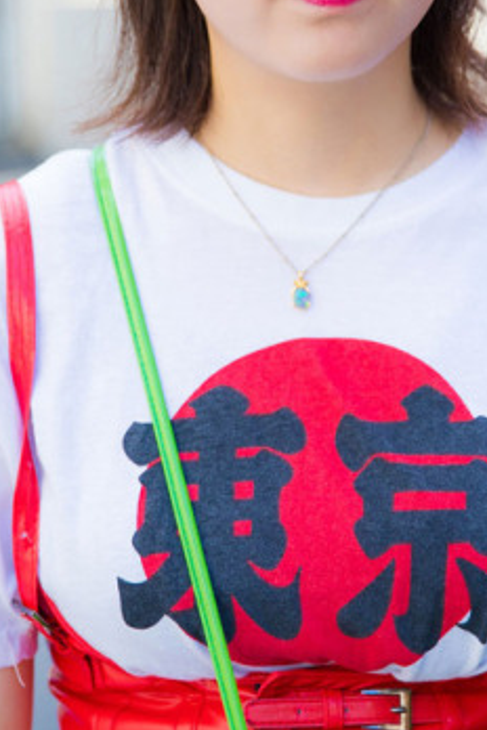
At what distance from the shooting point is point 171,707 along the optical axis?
53.6 inches

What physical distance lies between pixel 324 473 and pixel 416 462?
71 millimetres

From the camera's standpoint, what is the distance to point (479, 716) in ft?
4.49

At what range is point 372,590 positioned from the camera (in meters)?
1.31

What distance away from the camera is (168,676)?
135cm

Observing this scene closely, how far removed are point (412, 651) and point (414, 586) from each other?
50mm

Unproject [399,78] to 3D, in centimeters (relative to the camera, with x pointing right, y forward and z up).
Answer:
(13, 146, 24)

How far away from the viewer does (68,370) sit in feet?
4.44

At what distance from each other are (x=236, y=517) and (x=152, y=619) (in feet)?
0.33

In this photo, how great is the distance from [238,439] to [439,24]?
467 mm

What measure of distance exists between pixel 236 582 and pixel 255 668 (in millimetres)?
83

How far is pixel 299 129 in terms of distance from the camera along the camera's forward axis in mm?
1421

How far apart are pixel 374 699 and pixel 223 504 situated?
0.19m

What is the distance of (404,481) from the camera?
1326 millimetres

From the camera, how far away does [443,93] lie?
1.51 m

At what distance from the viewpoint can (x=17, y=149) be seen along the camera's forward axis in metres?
10.2

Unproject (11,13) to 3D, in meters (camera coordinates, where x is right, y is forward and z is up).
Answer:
(-1.36, 10.18, 2.07)

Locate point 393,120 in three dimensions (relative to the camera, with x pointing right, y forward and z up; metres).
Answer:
(0.13, 1.45, 0.21)
